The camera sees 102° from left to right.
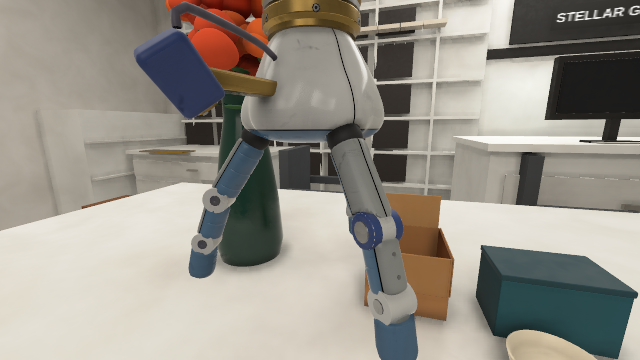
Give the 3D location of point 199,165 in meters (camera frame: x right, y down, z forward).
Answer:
(-1.349, -0.162, 2.920)

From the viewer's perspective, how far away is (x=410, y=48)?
2861mm

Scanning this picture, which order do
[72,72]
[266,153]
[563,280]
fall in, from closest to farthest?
[563,280], [266,153], [72,72]

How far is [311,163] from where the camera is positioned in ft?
11.314

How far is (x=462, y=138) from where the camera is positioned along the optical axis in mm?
2386

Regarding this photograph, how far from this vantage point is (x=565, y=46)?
8.463ft

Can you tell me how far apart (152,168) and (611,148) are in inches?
159.04

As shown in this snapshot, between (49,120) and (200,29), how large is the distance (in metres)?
3.502

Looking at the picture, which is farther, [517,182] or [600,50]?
[600,50]

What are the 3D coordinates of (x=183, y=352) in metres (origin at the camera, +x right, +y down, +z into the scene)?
(-0.247, 0.312, 0.472)

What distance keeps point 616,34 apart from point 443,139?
5.630ft

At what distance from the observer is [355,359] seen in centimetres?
45.6

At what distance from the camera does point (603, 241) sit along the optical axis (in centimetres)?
90.8

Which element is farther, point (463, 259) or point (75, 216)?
point (75, 216)

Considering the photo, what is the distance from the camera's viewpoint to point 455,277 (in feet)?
2.293

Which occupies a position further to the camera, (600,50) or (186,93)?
(600,50)

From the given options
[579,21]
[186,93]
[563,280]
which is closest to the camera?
[186,93]

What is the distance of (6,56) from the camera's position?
2638mm

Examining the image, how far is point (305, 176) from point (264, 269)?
1786 mm

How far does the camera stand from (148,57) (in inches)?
3.17

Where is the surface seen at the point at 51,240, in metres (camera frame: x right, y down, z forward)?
(-0.969, 0.218, 0.941)

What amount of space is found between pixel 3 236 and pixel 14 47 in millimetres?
3045

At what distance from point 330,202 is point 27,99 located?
363.6 cm
